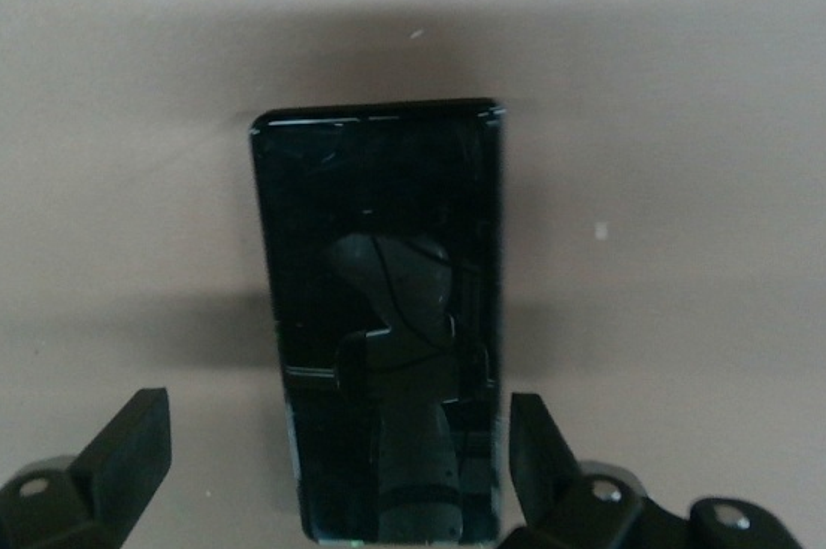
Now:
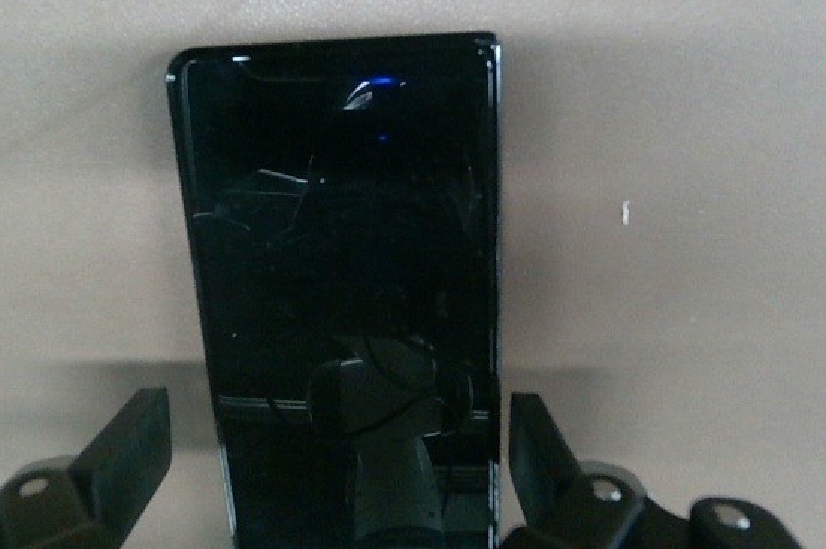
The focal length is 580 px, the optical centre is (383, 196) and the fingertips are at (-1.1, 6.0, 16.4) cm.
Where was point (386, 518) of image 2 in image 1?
[407, 476]
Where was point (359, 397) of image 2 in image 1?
[383, 366]
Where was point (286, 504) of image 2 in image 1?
[338, 453]
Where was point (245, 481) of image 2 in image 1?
[306, 436]
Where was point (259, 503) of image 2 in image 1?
[317, 454]
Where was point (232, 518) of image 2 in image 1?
[296, 467]
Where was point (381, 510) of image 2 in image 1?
[403, 469]
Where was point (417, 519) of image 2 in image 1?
[436, 478]
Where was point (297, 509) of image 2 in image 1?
[347, 456]
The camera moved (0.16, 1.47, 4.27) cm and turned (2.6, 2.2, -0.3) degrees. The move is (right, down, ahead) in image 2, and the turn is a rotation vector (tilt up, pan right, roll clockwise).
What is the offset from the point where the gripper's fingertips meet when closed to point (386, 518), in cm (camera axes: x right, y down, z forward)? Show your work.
Same point in image 1: (407, 476)
Lens distortion: small
Without the rotation = (407, 476) rotated by (-2.6, -2.2, 0.3) degrees = (383, 509)
Disparity in y = 509 - 518 = -9 px, too small to triangulate
Depth by eye ≈ 14.5 cm
Right of the camera = (x - centre x) · depth / focal length = (386 - 383) · 14.5 / 580 = 0.1 cm
Down from the camera = (y - centre y) · depth / focal length = (518 - 196) · 14.5 / 580 = 8.1 cm
From the fingertips = (right, down, depth) - fingertips = (0.1, 8.1, 14.5) - (-1.1, 6.0, 16.4) = (1.2, 2.1, -1.9) cm
If I closed now, would that point be between the fingertips? no
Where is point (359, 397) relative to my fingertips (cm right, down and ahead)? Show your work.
Same point in image 1: (383, 366)
Lens distortion: small
Without the rotation = (383, 366) rotated by (-2.6, -2.2, 0.3) degrees = (360, 395)
Disparity in y = 395 - 397 = -2 px, too small to triangulate
Depth by eye ≈ 13.6 cm
Right of the camera = (x - centre x) · depth / focal length = (359 - 383) · 13.6 / 580 = -0.6 cm
Down from the camera = (y - centre y) · depth / focal length = (397 - 196) · 13.6 / 580 = 4.7 cm
From the fingertips = (right, down, depth) - fingertips = (-0.6, 4.7, 13.6) - (-1.1, 6.0, 16.4) = (0.5, -1.3, -2.8) cm
If I closed now, would that point be between the fingertips? maybe
